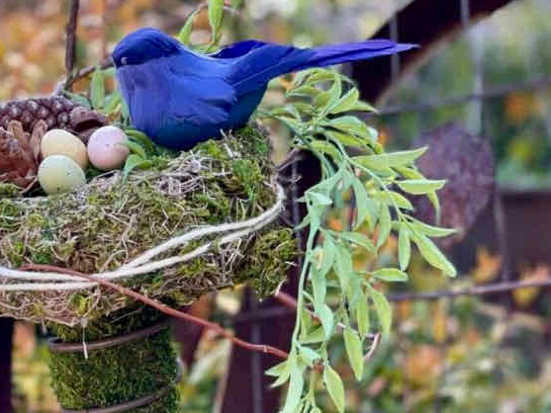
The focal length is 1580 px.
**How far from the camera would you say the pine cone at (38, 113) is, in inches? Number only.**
21.4

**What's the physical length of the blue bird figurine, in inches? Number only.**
3.9

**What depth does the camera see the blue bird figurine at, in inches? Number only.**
20.7

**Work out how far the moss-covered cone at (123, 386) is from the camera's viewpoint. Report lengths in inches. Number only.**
21.9

